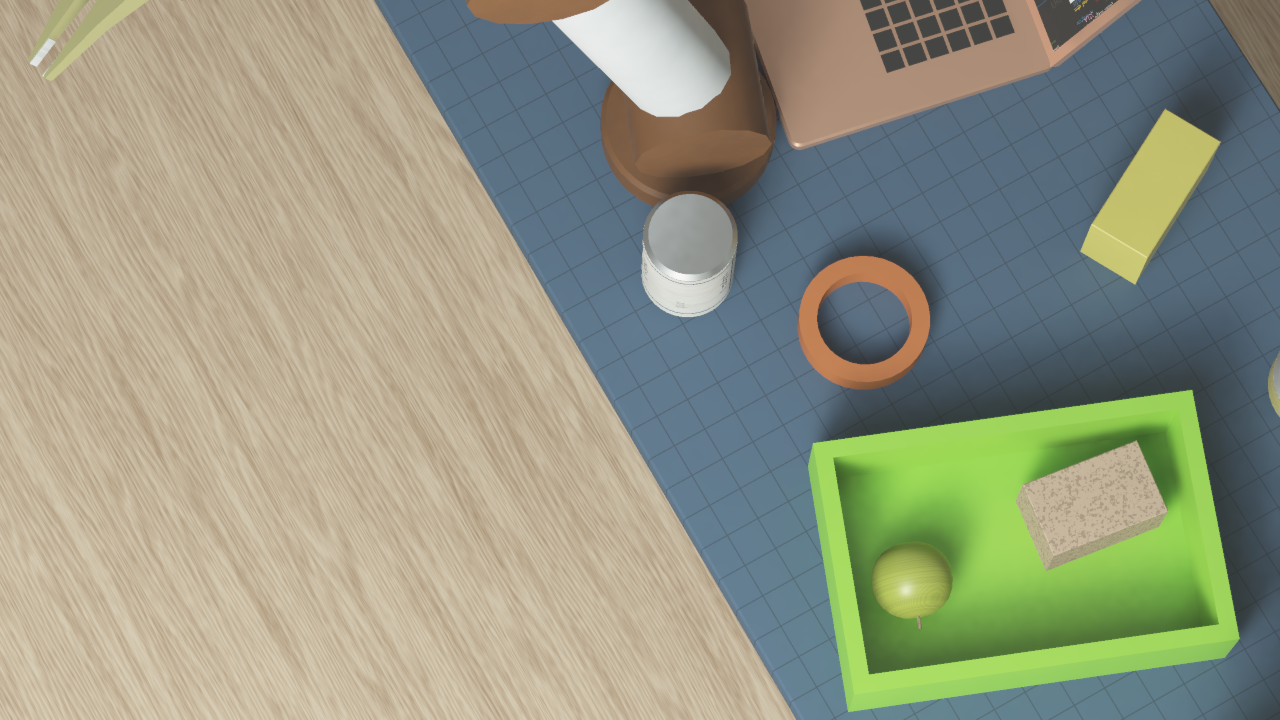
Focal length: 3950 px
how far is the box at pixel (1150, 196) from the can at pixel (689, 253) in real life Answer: The estimated distance from the box at pixel (1150, 196) to the can at pixel (689, 253) is 0.37 meters.
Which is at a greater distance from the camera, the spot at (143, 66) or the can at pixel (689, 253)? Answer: Of the spot at (143, 66) and the can at pixel (689, 253), the one sitting further away is the spot at (143, 66).
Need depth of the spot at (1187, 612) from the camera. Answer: The estimated depth of the spot at (1187, 612) from the camera is 3.11 meters.
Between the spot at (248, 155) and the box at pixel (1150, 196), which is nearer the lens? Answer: In this photo, of the box at pixel (1150, 196) and the spot at (248, 155), the one closer to the camera is the box at pixel (1150, 196).
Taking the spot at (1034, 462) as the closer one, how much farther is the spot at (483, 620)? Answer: The front-to-back separation from the spot at (1034, 462) back to the spot at (483, 620) is 0.68 meters.
